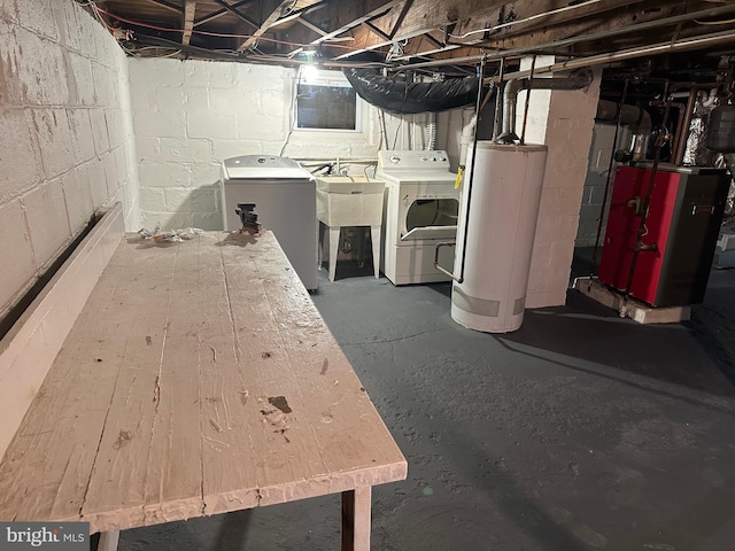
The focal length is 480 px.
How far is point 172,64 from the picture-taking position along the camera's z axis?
3.81 metres

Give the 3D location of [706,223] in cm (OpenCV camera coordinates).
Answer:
(233, -36, 329)

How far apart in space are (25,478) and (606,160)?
5836 mm

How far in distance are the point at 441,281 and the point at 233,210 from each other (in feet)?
6.11

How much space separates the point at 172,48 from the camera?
131 inches

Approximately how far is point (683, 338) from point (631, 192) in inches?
43.5

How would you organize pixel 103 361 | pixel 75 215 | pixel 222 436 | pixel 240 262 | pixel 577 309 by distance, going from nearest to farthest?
1. pixel 222 436
2. pixel 103 361
3. pixel 75 215
4. pixel 240 262
5. pixel 577 309

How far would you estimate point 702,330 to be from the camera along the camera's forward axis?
339 centimetres

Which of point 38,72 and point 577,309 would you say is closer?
point 38,72

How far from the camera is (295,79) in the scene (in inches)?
163

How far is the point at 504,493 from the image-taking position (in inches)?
73.4

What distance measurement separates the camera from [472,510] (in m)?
1.78

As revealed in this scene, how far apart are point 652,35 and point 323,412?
2896mm

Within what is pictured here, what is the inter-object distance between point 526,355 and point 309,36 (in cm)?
253

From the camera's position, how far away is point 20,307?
1.03 meters

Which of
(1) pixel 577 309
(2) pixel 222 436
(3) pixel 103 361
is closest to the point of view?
(2) pixel 222 436

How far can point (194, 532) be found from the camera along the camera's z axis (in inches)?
65.0

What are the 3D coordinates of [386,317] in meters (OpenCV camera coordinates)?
(0.14, 0.30, 3.49)

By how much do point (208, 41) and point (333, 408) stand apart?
360cm

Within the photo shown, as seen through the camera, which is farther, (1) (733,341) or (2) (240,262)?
(1) (733,341)

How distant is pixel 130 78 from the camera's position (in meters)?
3.72

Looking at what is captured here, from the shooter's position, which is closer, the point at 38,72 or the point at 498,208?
the point at 38,72

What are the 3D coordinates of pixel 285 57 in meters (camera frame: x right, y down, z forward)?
(-0.64, -1.68, 3.71)
